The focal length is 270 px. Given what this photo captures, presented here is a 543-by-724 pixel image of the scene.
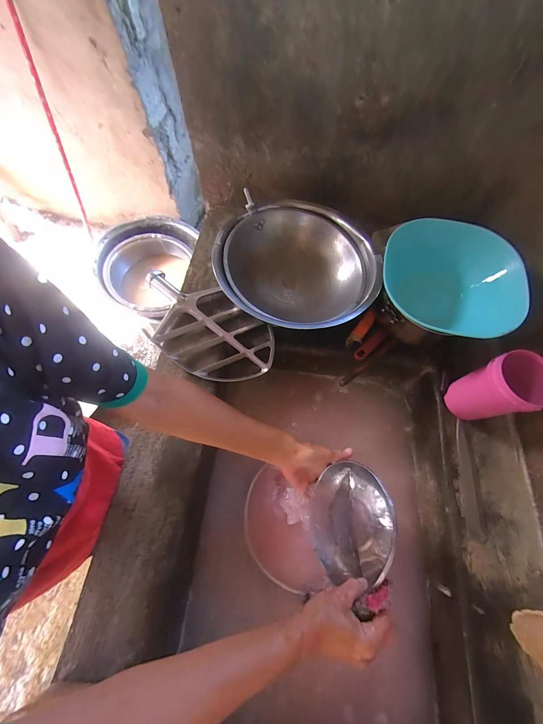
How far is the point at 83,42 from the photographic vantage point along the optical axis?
3.353ft

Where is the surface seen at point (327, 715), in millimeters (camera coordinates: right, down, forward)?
(85, 542, 416)

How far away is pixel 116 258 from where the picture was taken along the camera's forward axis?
1.086m

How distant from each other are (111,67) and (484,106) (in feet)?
4.503

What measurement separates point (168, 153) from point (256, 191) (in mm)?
1074

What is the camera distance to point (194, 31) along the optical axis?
17.51 inches

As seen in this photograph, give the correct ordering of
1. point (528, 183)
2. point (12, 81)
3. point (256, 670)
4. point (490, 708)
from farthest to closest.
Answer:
1. point (12, 81)
2. point (528, 183)
3. point (490, 708)
4. point (256, 670)

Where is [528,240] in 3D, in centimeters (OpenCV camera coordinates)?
(48.7, -23.0, 51.5)

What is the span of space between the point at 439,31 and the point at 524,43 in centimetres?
13.9

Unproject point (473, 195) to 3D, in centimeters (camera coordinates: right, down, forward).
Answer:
(46.8, -38.6, 63.0)

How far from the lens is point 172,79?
1.301 meters

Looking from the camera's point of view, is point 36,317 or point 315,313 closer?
point 36,317

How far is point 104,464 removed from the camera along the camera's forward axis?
574 mm

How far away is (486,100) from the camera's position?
45.3cm

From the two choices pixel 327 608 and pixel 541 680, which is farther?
pixel 541 680

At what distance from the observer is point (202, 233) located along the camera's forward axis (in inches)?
26.62

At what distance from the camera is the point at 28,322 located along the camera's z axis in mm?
216

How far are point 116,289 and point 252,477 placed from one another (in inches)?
37.59

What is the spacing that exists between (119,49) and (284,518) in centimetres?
171.3

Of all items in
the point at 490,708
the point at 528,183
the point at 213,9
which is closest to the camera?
the point at 490,708

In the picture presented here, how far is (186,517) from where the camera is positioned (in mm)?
439

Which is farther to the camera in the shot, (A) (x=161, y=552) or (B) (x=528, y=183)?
(B) (x=528, y=183)

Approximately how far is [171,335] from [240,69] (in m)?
0.482
